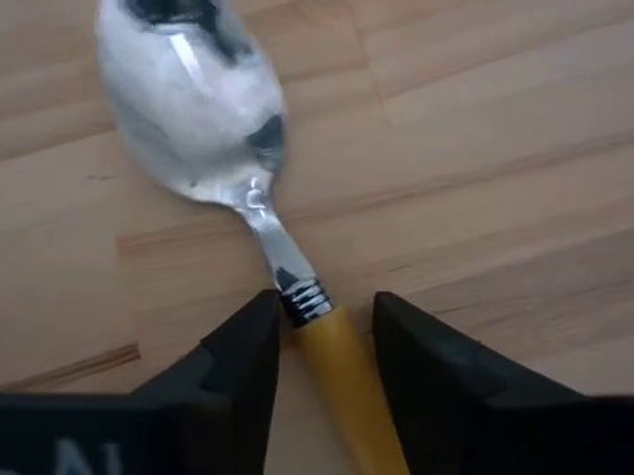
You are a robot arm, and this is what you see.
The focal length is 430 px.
the spot at pixel [25, 87]/the spot at pixel [234, 318] farther from lens ... spot at pixel [25, 87]
the spot at pixel [515, 99]/the spot at pixel [136, 147] closer to camera ... spot at pixel [136, 147]
the spot at pixel [25, 87] ↔ the spot at pixel [106, 129] distance (inches) ... 1.0
camera depth of the spot at pixel [106, 129] (inches) ... 4.6
real distance the spot at pixel [580, 116] to the spot at pixel [234, 318] (inches) ... 4.4
